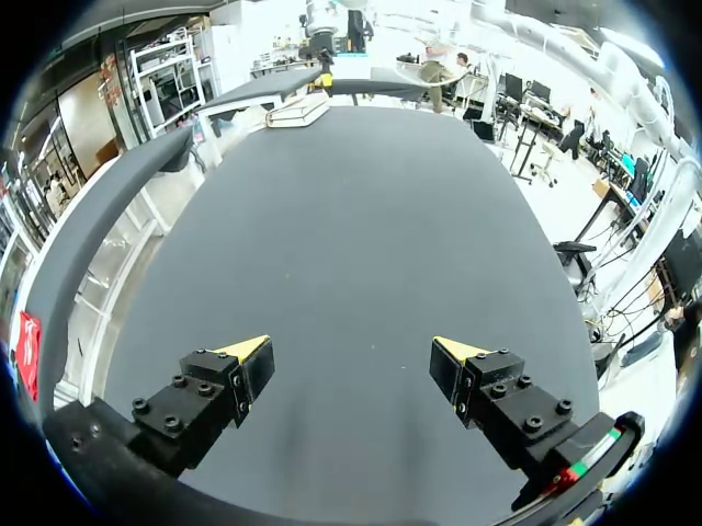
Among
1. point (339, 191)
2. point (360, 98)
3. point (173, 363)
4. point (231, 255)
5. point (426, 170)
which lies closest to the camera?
point (173, 363)

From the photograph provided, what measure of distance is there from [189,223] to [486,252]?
499 millimetres

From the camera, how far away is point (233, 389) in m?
0.07

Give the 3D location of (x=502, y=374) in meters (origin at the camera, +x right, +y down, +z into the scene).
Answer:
(0.054, 0.040, 0.062)

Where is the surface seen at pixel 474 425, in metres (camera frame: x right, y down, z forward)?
(0.046, 0.062, 0.061)

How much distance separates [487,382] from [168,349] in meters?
0.32

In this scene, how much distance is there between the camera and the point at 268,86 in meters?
1.29

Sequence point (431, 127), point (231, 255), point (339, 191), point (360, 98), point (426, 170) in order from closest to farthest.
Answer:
point (231, 255) → point (339, 191) → point (426, 170) → point (431, 127) → point (360, 98)

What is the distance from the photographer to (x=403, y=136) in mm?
536

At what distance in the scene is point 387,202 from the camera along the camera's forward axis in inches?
14.18

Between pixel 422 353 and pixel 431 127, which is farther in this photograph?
pixel 431 127

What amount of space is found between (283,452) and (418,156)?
55.8 cm

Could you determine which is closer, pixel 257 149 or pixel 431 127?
pixel 257 149

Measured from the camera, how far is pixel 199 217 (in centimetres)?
35.6

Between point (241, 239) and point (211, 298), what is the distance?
0.334 feet

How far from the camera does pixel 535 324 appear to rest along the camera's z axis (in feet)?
0.73

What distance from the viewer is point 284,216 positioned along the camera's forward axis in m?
0.34

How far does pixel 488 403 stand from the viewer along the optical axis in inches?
2.10

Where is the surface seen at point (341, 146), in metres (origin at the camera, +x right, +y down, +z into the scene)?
(-0.021, -0.266, 0.493)

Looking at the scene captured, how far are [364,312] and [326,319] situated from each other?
4.2 centimetres

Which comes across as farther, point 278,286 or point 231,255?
point 231,255

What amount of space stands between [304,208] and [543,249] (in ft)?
1.36

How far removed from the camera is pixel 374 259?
0.29 meters
